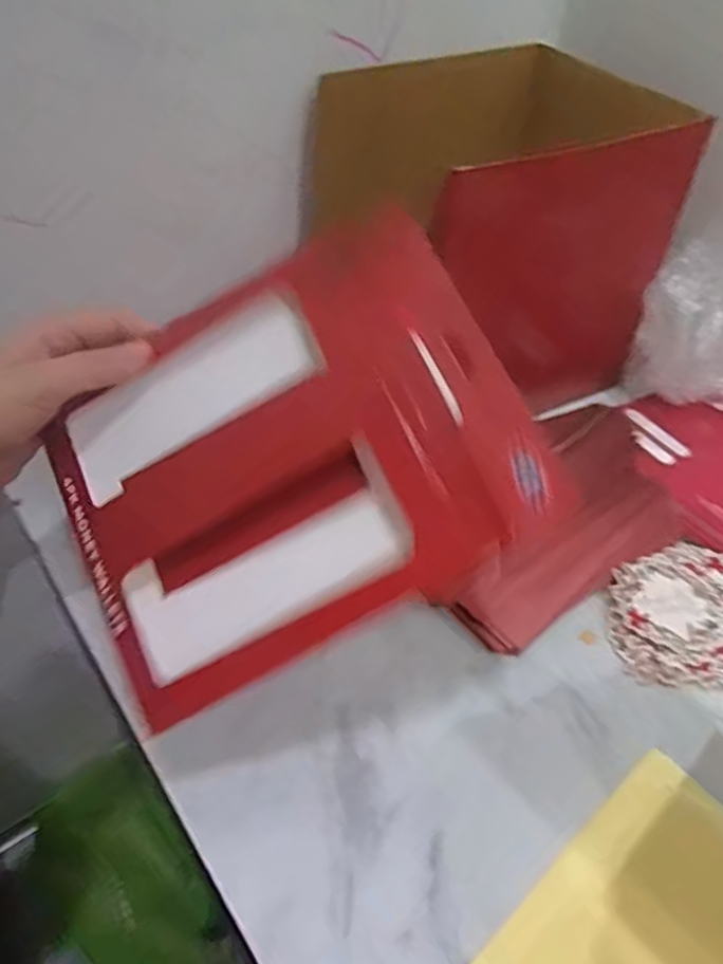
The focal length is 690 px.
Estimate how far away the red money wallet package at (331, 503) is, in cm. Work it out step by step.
Edge pixels: (85, 565), (506, 370)
Actual size: about 23.3 cm
Size in the image = sqrt((506 - 85)^2 + (565 - 370)^2) = 464 px
Depth = focal length * actual size / size in the image = 690 * 23.3 / 464 = 34.6 cm
